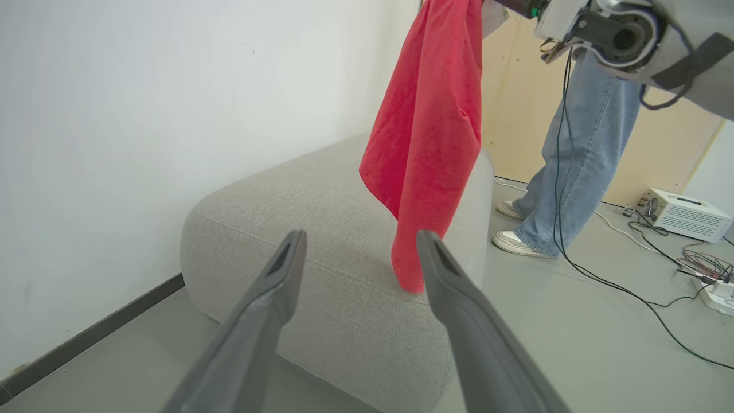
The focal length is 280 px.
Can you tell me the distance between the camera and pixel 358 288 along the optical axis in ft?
1.355

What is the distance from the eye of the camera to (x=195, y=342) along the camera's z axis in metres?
0.663

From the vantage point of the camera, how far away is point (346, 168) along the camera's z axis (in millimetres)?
699

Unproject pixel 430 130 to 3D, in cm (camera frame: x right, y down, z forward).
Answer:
(6.2, -8.7, 27.4)

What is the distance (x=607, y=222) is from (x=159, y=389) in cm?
210.3

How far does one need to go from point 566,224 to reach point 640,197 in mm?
1203

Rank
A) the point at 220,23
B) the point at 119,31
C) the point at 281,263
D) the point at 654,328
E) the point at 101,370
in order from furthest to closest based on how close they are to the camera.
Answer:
the point at 654,328
the point at 220,23
the point at 101,370
the point at 119,31
the point at 281,263

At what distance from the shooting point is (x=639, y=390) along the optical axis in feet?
2.198

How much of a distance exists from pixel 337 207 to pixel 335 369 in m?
0.283

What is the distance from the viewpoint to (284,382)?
609 mm

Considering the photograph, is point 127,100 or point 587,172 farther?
point 587,172

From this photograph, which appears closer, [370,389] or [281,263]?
[281,263]

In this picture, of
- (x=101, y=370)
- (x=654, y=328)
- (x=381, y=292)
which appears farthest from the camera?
(x=654, y=328)

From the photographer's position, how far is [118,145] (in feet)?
1.837

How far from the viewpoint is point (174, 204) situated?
27.91 inches

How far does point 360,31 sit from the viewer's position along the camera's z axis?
3.889 feet

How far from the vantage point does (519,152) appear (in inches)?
75.30

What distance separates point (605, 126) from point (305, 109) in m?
0.983

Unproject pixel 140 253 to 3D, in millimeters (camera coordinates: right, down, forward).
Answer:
(-563, 86, 672)

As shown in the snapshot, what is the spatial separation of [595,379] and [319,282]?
78.7 centimetres

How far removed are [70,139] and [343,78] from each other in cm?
95.3

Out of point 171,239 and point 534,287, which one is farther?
point 534,287

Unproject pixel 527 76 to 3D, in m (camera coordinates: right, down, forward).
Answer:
(1.002, -0.893, 1.706)
